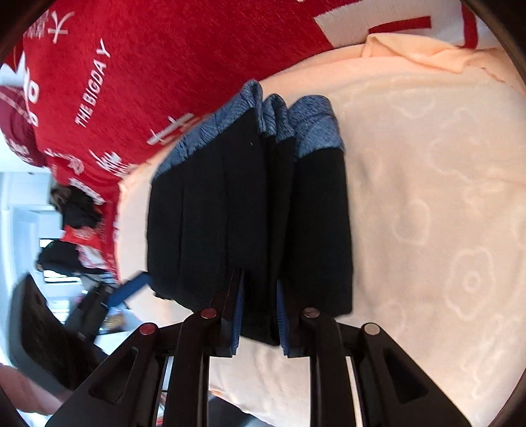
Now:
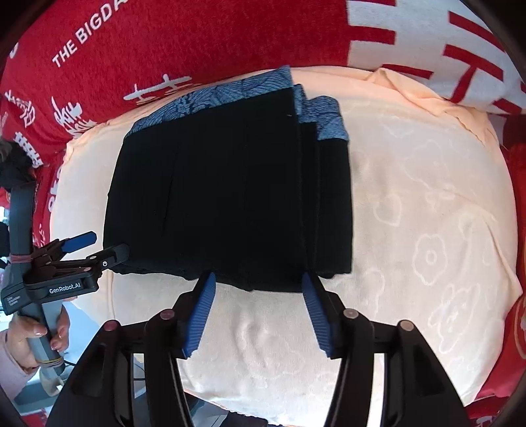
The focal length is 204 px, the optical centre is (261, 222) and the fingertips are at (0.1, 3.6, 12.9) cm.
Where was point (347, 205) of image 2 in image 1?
[345, 228]
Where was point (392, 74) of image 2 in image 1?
[385, 37]
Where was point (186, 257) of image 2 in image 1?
[195, 293]
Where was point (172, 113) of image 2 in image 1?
[176, 159]
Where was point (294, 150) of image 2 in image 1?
[262, 182]
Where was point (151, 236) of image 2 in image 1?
[173, 273]
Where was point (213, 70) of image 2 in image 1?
[206, 102]
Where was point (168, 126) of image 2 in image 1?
[175, 171]
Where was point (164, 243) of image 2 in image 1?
[181, 280]
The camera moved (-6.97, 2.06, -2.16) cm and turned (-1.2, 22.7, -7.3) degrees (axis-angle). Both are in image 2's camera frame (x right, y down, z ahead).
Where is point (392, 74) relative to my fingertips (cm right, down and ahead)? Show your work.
Same point in image 1: (385, 37)
Lens distortion: large, but it mostly cancels out here
With the camera's turn undone = (385, 37) rotated by (1.2, -22.7, 7.3) degrees = (312, 69)
Disparity in x = 312 - 392 = -80 px
Pixels from centre = 312 - 261 = 51 px
Depth = (focal length · move right - pixels from centre · move ahead) / disparity = (204 · (-6.97) - 51 · (-2.16)) / (-80) = (-1421.88 - (-110.16)) / (-80) = -1311.72 / (-80) = 16.4 cm
Right of the camera ≈ 16.5 cm
Down from the camera ≈ -18.7 cm
From the fingertips = (right, down, depth) - fingertips = (16.5, -18.7, 16.4) - (0.1, 3.6, 12.9) = (16.4, -22.3, 3.5) cm
Between the fingers? no
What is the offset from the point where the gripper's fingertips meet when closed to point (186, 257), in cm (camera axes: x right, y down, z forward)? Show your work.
Same point in image 1: (195, 293)
Lens distortion: small
With the camera's turn undone = (195, 293) rotated by (1.2, -22.7, 7.3) degrees = (75, 289)
Disparity in x = 75 - 186 = -111 px
Pixels from centre = 75 - 261 = -186 px
Depth = (focal length · move right - pixels from centre · move ahead) / disparity = (204 · (-6.97) - (-186) · (-2.16)) / (-111) = (-1421.88 - 401.76) / (-111) = -1823.64 / (-111) = 16.4 cm
Right of the camera ≈ -6.3 cm
Down from the camera ≈ 2.9 cm
From the fingertips = (right, down, depth) - fingertips = (-6.3, 2.9, 16.4) - (0.1, 3.6, 12.9) = (-6.4, -0.7, 3.5) cm
Between the fingers? no
